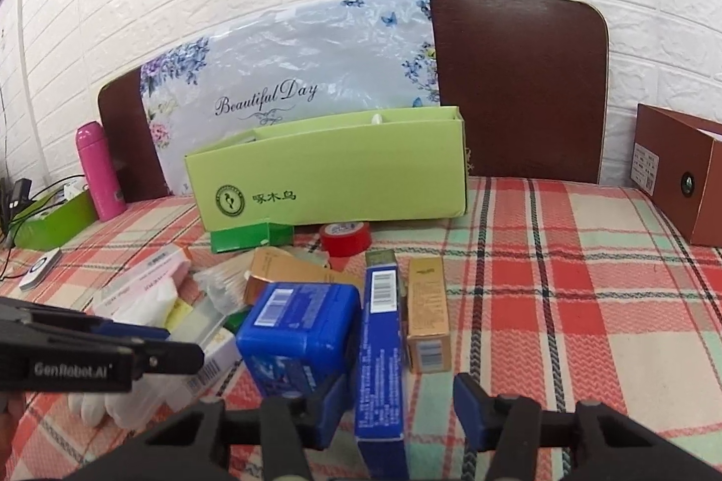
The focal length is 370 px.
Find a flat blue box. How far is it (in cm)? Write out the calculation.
Position in the image: (380, 365)
Endpoints: (357, 367), (403, 366)
Span in the image = sqrt((403 - 357)^2 + (367 - 366)^2) = 46 px
Real span ≈ 1.9 cm
Distance = focal length * real span / span in the image = 370 * 1.9 / 46 = 15.3 cm
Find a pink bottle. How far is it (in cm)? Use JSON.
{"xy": [98, 171], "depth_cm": 49.8}
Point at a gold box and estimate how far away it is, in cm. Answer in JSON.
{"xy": [427, 310], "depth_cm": 21.8}
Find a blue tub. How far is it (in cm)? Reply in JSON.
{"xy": [298, 330], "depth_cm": 17.6}
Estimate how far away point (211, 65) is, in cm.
41.8
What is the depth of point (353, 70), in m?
0.40
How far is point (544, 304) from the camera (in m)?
0.25
